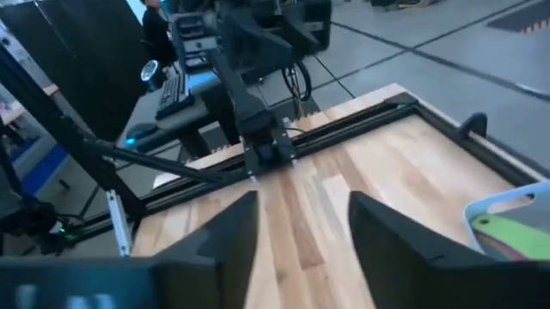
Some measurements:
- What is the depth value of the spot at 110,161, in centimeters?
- About 63.1 cm
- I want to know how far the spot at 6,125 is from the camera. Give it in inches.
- About 92.0 in
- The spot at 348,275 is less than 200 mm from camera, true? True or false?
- False
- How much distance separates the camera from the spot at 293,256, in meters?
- About 0.467 m
